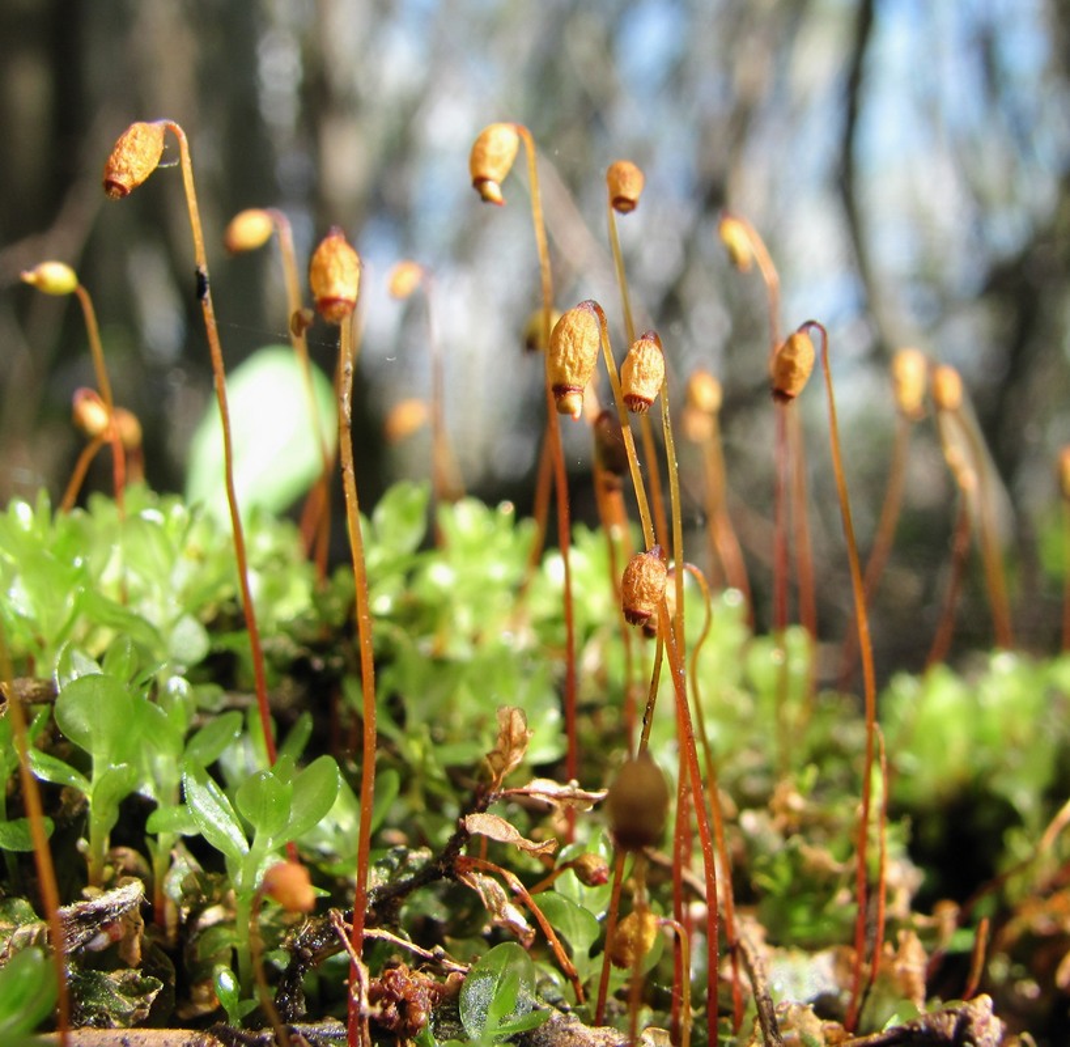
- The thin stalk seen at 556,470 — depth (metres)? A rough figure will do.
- 0.05m.
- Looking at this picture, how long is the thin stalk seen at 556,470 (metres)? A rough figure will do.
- 0.02m.
